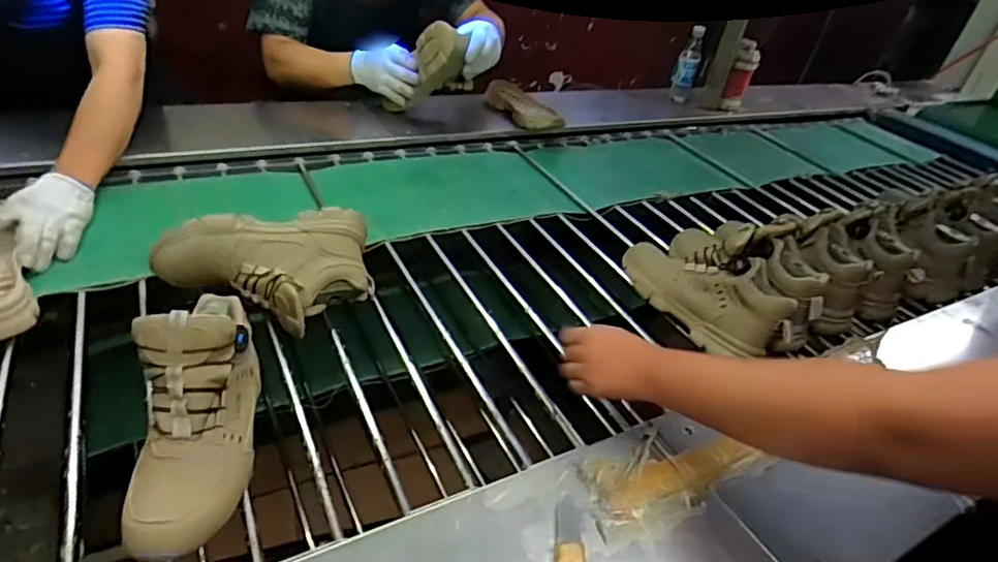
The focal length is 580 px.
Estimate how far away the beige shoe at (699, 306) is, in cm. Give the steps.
Opposite edges: (624, 254), (773, 338)
Physical size across the view: about 25.3 cm
Size in pixels = sqrt((773 - 624)^2 + (338 - 254)^2) = 171 px
Distance = focal length * physical size / size in pixels = 580 * 25.3 / 171 = 85.8 cm
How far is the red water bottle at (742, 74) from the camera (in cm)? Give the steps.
Opposite edges: (755, 40), (727, 111)
Physical size across the view: about 21.3 cm
Size in pixels = sqrt((755 - 727)^2 + (111 - 40)^2) = 76 px
Distance = focal length * physical size / size in pixels = 580 * 21.3 / 76 = 162.6 cm
